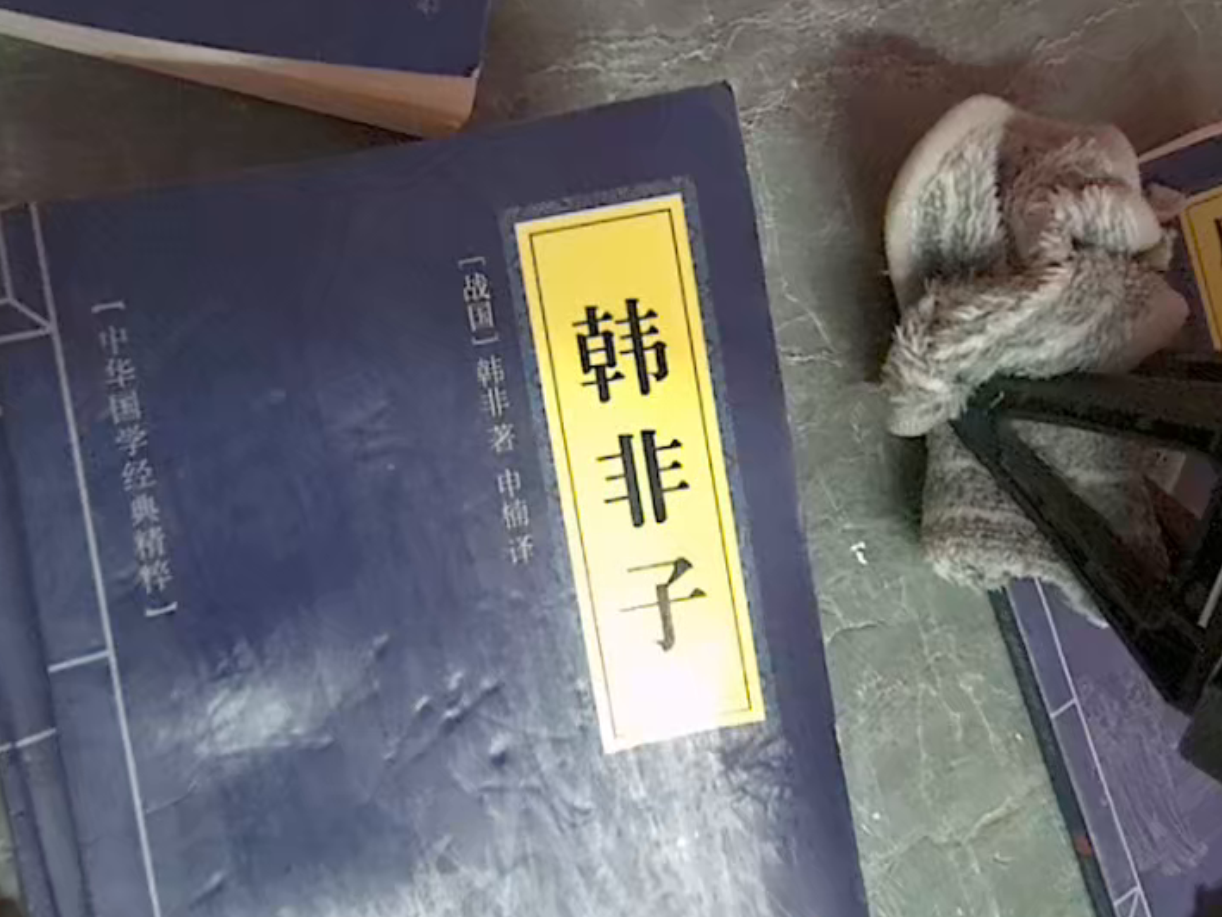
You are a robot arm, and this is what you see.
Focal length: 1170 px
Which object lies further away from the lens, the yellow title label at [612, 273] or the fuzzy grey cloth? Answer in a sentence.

The fuzzy grey cloth is more distant.

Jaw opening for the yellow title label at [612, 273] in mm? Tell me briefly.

29 mm, roughly.

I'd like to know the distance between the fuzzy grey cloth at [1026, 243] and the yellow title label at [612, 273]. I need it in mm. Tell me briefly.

Looks like 115 mm.

